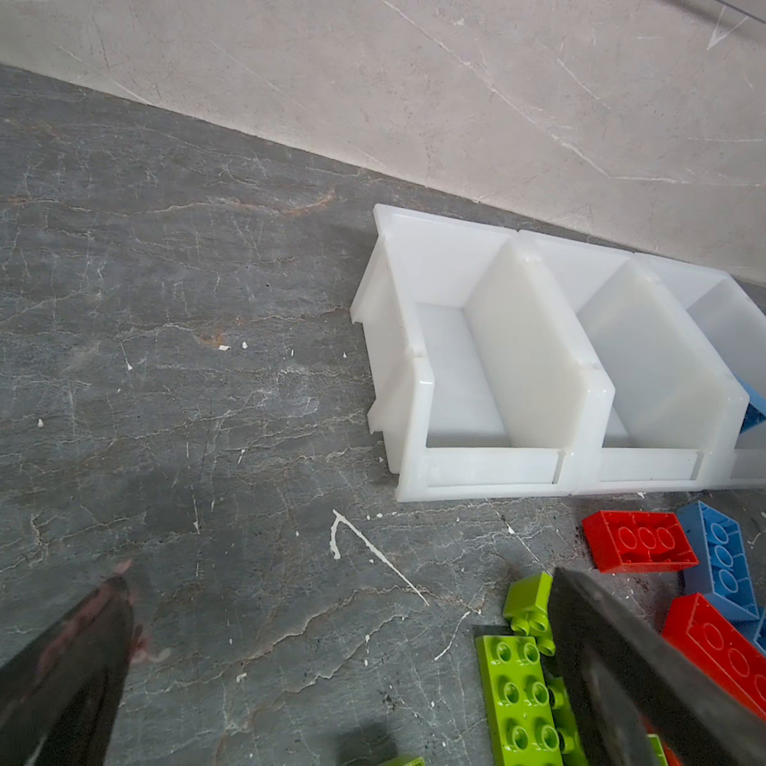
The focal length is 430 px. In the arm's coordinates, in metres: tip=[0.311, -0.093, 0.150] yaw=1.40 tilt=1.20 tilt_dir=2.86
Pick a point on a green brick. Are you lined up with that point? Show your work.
Green brick: at (524, 740)
Spot straight below the gripper: (262, 691)
Error right in the picture: about 0.124 m
Error up in the picture: about -0.016 m
Picture right, in the arm's axes = (cos(yaw), sin(yaw)) = (cos(1.40), sin(1.40)) = (0.170, 0.985)
Picture up, in the arm's axes = (-sin(yaw), cos(yaw)) = (-0.985, 0.170)
Move = error right * picture right + error up * picture up = 0.124 * (0.170, 0.985) + (-0.016) * (-0.985, 0.170) = (0.037, 0.119) m
Target = tip + move = (0.311, -0.093) + (0.037, 0.119) = (0.348, 0.026) m
Distance to move = sqrt(0.037^2 + 0.119^2) = 0.125 m
Lined up (within 0.02 m)? 0.125 >= 0.02, so no
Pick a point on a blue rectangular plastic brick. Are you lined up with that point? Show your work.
Blue rectangular plastic brick: at (720, 578)
Spot straight below the gripper: (262, 691)
Error right in the picture: about 0.284 m
Error up in the picture: about 0.058 m
Picture right, in the arm's axes = (cos(yaw), sin(yaw)) = (cos(1.40), sin(1.40)) = (0.170, 0.985)
Picture up, in the arm's axes = (-sin(yaw), cos(yaw)) = (-0.985, 0.170)
Move = error right * picture right + error up * picture up = 0.284 * (0.170, 0.985) + 0.058 * (-0.985, 0.170) = (-0.009, 0.290) m
Target = tip + move = (0.311, -0.093) + (-0.009, 0.290) = (0.302, 0.197) m
Distance to move = sqrt((-0.009)^2 + 0.290^2) = 0.290 m
Lined up (within 0.02 m)? 0.290 >= 0.02, so no
